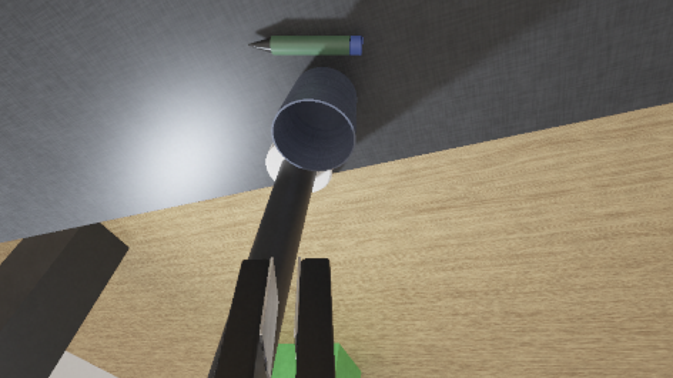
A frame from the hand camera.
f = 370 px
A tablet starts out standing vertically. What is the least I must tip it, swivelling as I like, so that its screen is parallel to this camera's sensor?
46°.
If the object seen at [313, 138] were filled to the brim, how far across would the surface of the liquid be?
8 cm.
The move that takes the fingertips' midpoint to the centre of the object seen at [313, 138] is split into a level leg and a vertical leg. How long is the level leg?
14 cm.
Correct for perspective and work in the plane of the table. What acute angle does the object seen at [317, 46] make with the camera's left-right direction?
2°.
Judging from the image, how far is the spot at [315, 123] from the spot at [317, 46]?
10 cm.
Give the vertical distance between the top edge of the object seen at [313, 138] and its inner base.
7 cm.
